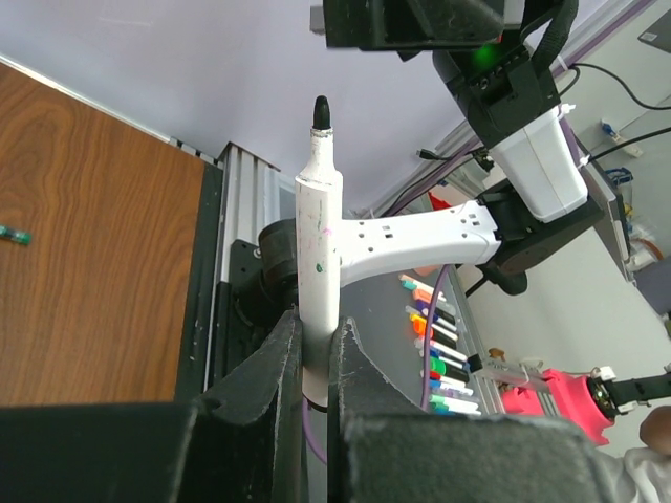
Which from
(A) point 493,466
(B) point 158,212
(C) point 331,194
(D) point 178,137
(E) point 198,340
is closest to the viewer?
(A) point 493,466

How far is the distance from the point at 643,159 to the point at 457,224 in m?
2.48

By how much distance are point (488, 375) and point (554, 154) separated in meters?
0.55

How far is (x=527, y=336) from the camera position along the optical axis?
2.26 meters

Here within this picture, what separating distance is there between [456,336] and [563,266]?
177.5 cm

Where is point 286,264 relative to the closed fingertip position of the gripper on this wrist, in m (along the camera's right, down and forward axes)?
(-0.047, -0.015, 0.257)

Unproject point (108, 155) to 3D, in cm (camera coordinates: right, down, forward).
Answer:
(-28.5, -12.1, 49.4)

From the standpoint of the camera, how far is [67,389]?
0.33m

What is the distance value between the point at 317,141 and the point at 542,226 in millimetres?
402

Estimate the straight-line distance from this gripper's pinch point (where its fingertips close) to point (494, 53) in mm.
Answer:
202

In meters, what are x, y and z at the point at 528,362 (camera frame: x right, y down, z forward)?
(0.997, 0.573, 2.169)

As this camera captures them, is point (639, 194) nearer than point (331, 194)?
No

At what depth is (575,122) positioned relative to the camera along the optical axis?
7.957 ft

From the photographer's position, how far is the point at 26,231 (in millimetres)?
381

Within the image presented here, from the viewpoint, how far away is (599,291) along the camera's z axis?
6.831 feet

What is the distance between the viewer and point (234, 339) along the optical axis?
0.46m

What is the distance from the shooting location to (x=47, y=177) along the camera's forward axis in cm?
42.5

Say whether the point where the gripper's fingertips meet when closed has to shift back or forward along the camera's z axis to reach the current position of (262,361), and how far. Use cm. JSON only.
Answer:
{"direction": "back", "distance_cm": 5.3}

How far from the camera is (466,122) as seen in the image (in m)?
0.67

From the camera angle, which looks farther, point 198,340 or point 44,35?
point 44,35

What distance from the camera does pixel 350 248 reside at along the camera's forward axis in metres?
0.41

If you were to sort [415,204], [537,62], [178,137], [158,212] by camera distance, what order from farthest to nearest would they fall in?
[415,204]
[178,137]
[158,212]
[537,62]

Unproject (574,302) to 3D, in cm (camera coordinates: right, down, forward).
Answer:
(122.9, 25.2, 214.9)

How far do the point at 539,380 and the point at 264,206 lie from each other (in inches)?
27.68

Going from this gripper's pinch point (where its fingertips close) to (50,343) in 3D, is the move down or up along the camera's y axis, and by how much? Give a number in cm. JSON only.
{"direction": "down", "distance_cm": 5.1}

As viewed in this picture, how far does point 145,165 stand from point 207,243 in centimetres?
13.1

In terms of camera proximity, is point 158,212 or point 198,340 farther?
point 158,212
